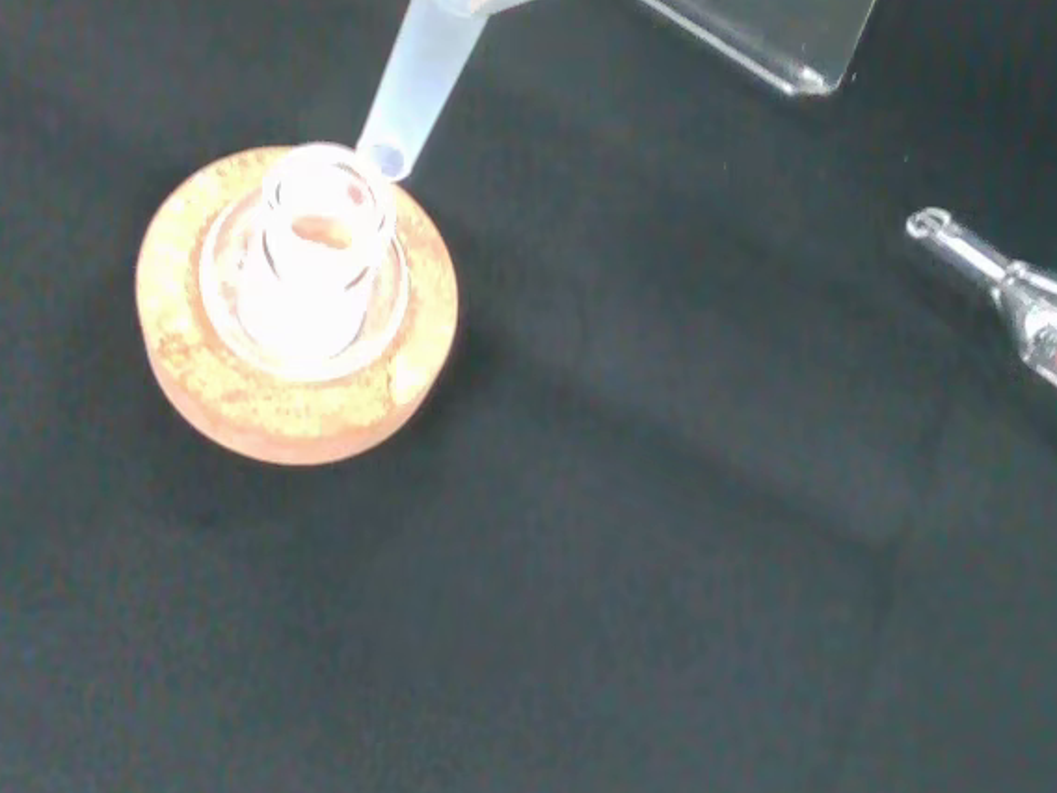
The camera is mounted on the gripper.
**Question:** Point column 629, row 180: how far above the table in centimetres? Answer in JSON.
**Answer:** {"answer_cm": 0.0}

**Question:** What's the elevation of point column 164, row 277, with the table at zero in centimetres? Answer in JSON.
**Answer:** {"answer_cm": 2.9}

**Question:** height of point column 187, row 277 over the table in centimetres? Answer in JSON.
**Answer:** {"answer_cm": 3.0}

